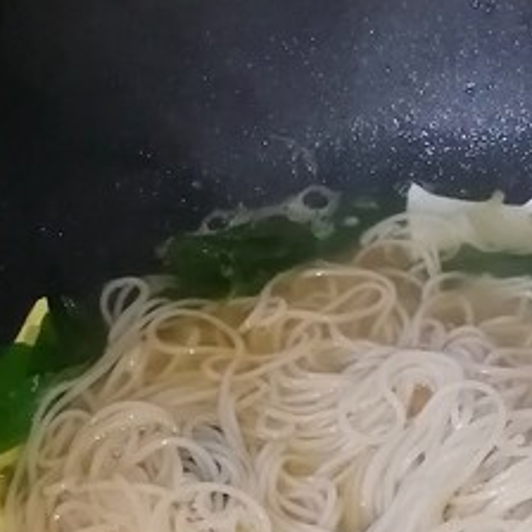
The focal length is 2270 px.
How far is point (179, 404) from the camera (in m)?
0.507
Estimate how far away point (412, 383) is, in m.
0.511
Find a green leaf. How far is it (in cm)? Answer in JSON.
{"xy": [267, 245], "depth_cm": 53.3}
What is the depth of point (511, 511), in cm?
49.0
